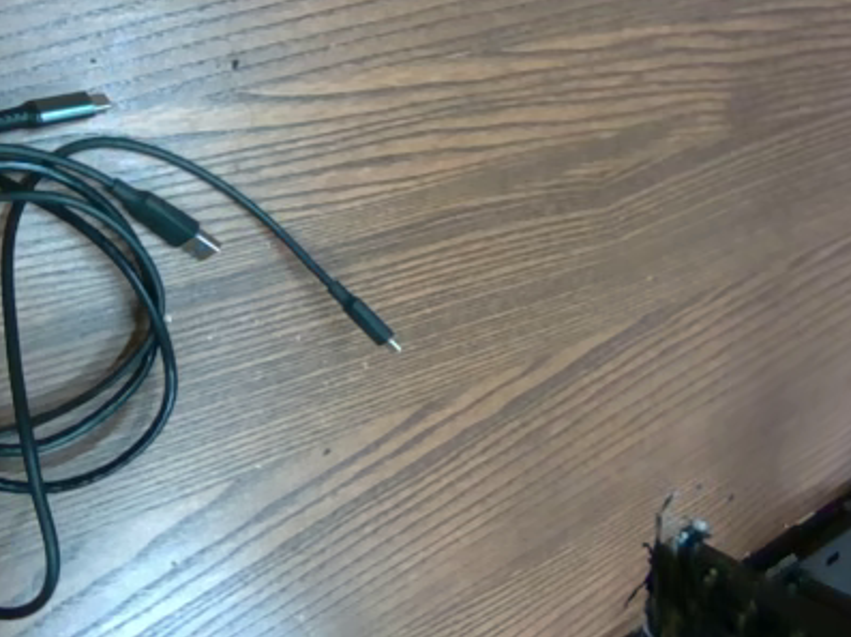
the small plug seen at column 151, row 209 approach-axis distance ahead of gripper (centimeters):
19.3
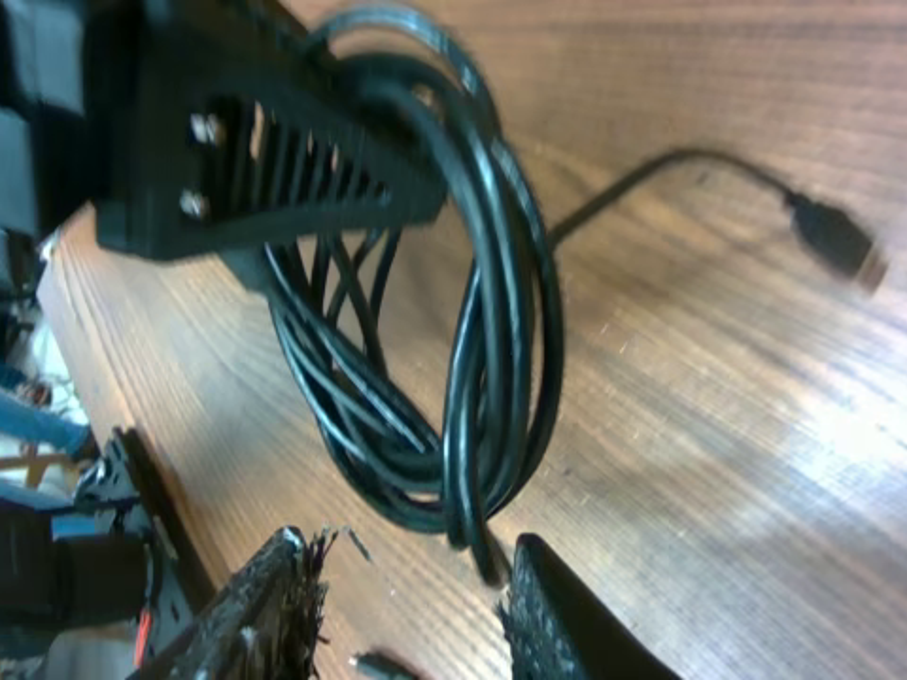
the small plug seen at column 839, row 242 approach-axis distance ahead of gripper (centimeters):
14.8
